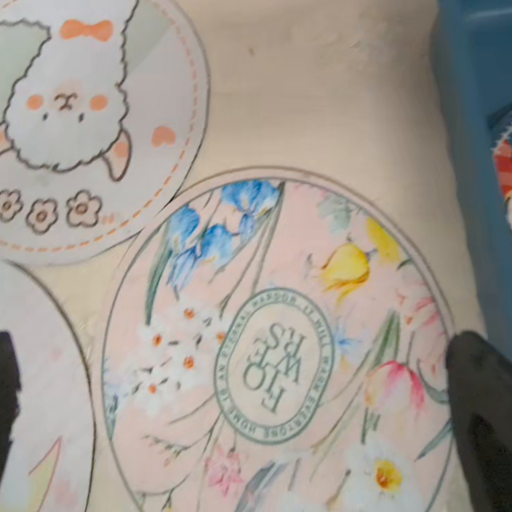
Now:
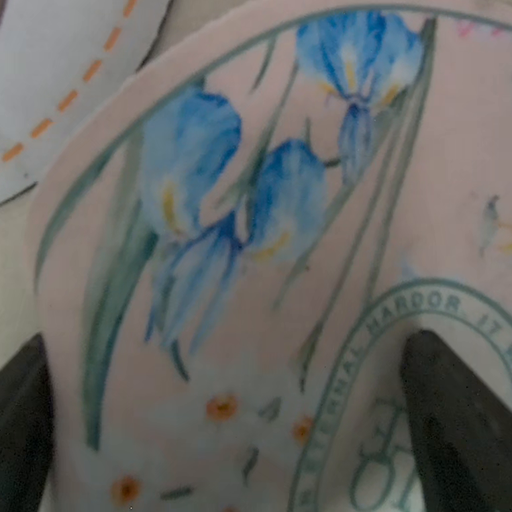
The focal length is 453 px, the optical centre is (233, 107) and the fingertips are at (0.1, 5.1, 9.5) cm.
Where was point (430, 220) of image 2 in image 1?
[282, 262]
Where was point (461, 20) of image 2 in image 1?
[295, 182]
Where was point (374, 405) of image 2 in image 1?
[256, 340]
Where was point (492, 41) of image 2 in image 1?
[308, 191]
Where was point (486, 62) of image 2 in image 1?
[305, 199]
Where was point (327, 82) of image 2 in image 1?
[234, 206]
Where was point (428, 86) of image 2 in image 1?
[281, 207]
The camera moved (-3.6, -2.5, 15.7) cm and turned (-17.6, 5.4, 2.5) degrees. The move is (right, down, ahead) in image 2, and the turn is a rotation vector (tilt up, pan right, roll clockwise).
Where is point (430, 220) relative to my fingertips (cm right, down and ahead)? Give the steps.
In image 1: (282, 262)
Lens distortion: small
Corrected for the turn = (282, 262) rotated by (17.6, -5.4, -2.5) degrees = (241, 115)
Disparity in x = 241 - 430 = -189 px
Pixels from centre = 241 - 233 = 8 px
Depth = (focal length · move right - pixels from centre · move ahead) / disparity = (453 · (-3.6) - 8 · 15.7) / (-189) = (-1630.8 - 125.6) / (-189) = -1756.4 / (-189) = 9.3 cm
Right of the camera = (x - centre x) · depth / focal length = (430 - 233) · 9.3 / 453 = 4.0 cm
Down from the camera = (y - centre y) · depth / focal length = (220 - 107) · 9.3 / 453 = 2.3 cm
From the fingertips = (right, down, depth) - fingertips = (4.0, 2.3, 9.3) - (0.1, 5.1, 9.5) = (3.9, -2.8, -0.2) cm
Would the fingertips close on that exact spot? no
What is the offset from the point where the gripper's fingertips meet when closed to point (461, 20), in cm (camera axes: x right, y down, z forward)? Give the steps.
In image 1: (295, 182)
Lens distortion: small
Corrected for the turn = (295, 182) rotated by (17.6, -5.4, -2.5) degrees = (252, 40)
Disparity in x = 252 - 461 = -209 px
Pixels from centre = 252 - 233 = 19 px
Depth = (focal length · move right - pixels from centre · move ahead) / disparity = (453 · (-3.6) - 19 · 15.7) / (-209) = (-1630.8 - 298.3) / (-209) = -1929.1 / (-209) = 9.2 cm
Right of the camera ≈ 4.7 cm
Down from the camera ≈ -1.6 cm
From the fingertips = (right, down, depth) - fingertips = (4.7, -1.6, 9.2) - (0.1, 5.1, 9.5) = (4.6, -6.7, -0.3) cm
Would the fingertips close on that exact spot? no
